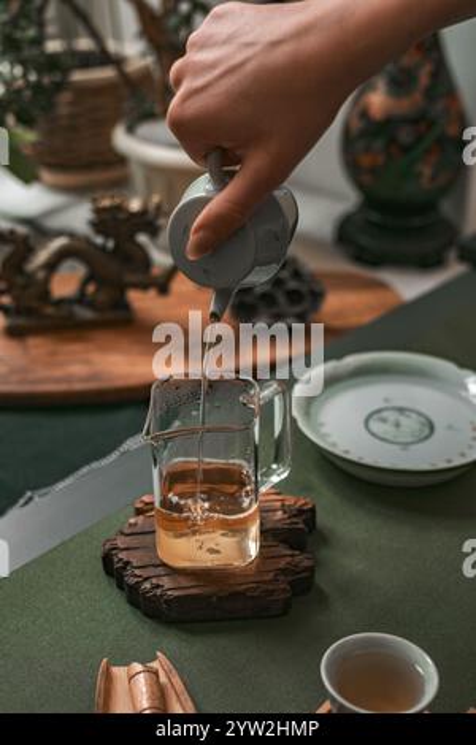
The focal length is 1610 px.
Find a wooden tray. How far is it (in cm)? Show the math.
Pixel: (218, 585)
Opposite edges: (116, 580), (313, 557)
Span in the image = sqrt((313 - 116)^2 + (580 - 557)^2) = 198 px
True span ≈ 13.1 cm
Depth = focal length * true span / span in the image = 1610 * 13.1 / 198 = 106.5 cm
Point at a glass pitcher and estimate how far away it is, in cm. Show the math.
Pixel: (214, 466)
Opposite edges: (199, 568), (227, 381)
Span in the image = sqrt((227 - 199)^2 + (568 - 381)^2) = 189 px
True span ≈ 12.7 cm
Depth = focal length * true span / span in the image = 1610 * 12.7 / 189 = 108.2 cm
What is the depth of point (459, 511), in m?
1.15
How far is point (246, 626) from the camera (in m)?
1.05
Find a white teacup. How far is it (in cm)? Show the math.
Pixel: (378, 676)
Opposite edges: (321, 669), (438, 680)
Span in the image = sqrt((438 - 321)^2 + (680 - 669)^2) = 118 px
True span ≈ 6.9 cm
Depth = focal length * true span / span in the image = 1610 * 6.9 / 118 = 94.1 cm
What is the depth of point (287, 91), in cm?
100.8
